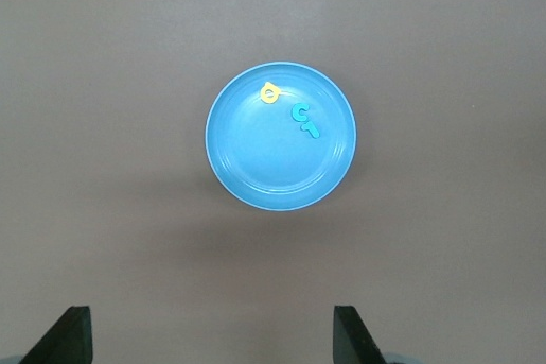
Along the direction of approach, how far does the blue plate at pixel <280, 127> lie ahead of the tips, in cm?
39.9 cm
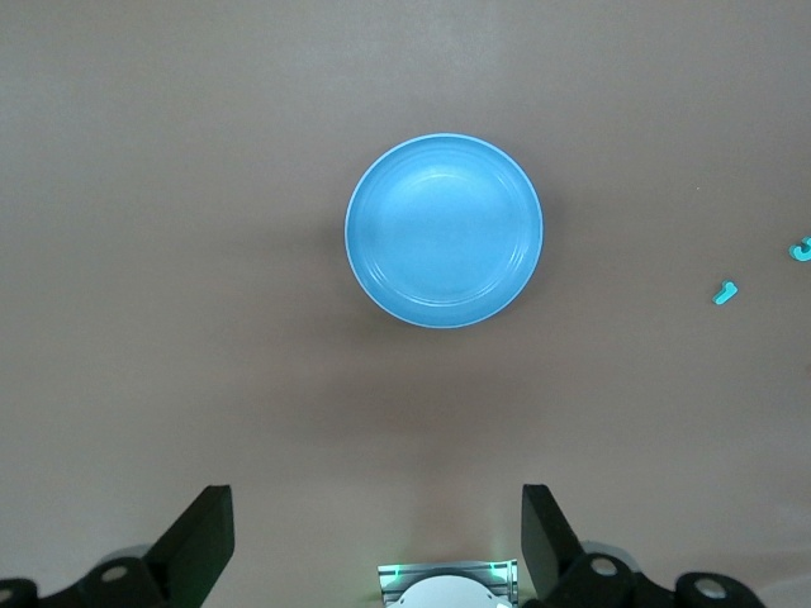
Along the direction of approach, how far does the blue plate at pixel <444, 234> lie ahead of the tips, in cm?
35.5 cm
